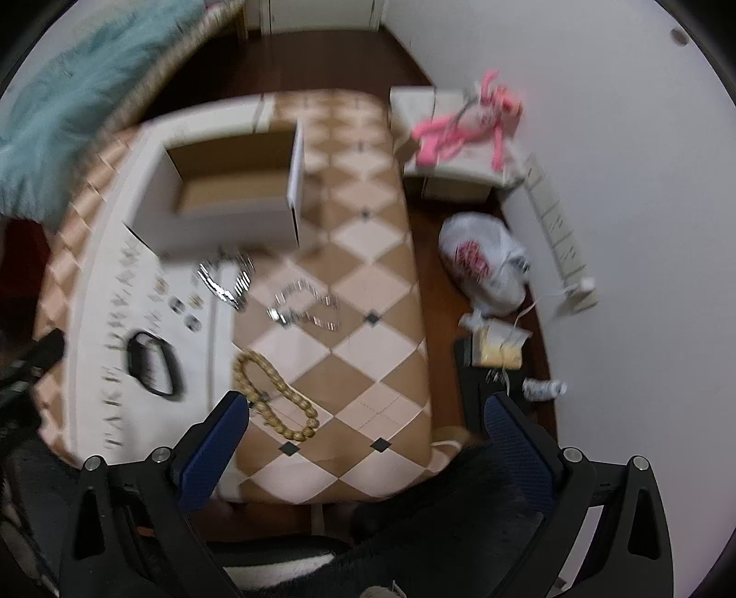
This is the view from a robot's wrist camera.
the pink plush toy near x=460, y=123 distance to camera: 68 centimeters
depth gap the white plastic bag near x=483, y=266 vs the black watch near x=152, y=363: 39 centimeters
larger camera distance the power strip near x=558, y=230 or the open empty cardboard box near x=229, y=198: the power strip
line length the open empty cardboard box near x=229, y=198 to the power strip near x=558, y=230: 72 centimeters
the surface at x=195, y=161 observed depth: 27 centimeters
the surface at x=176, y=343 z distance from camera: 24 centimeters
